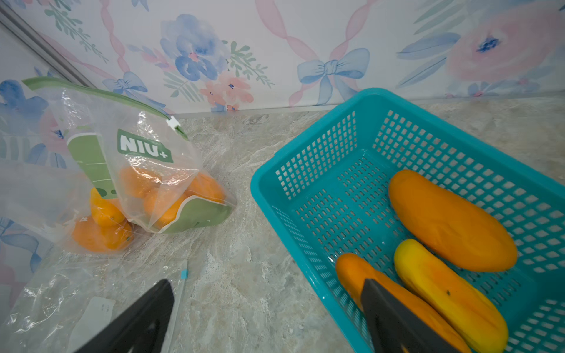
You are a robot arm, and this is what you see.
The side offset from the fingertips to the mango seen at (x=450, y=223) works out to 237 millimetres to the right.
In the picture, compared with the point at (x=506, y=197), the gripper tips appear lower.
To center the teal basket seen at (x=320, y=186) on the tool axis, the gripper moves 96 millimetres to the right and 102 millimetres down.
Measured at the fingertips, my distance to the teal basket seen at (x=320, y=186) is 310 millimetres.
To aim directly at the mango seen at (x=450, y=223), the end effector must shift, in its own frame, down.
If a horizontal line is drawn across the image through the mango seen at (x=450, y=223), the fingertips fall below it.
